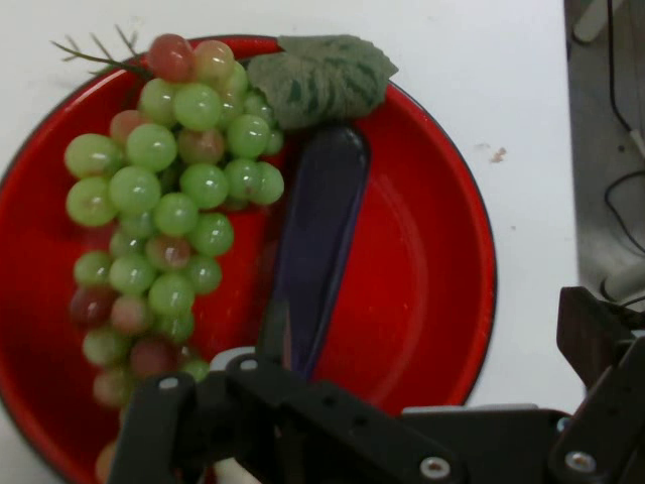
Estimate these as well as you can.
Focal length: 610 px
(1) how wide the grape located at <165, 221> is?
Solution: around 1.8 cm
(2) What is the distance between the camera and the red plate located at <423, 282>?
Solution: around 32.4 cm
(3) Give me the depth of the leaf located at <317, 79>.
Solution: around 30.6 cm
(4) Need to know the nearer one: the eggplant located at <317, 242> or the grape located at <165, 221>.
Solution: the grape
